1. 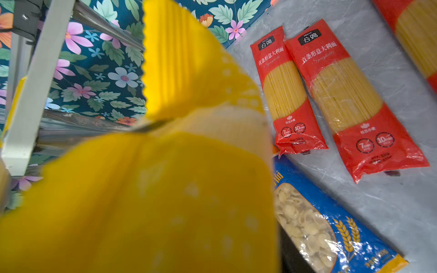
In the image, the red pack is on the right.
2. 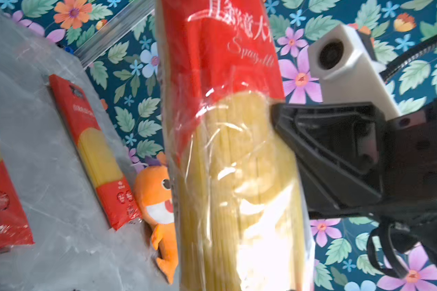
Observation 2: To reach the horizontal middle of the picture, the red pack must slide right.
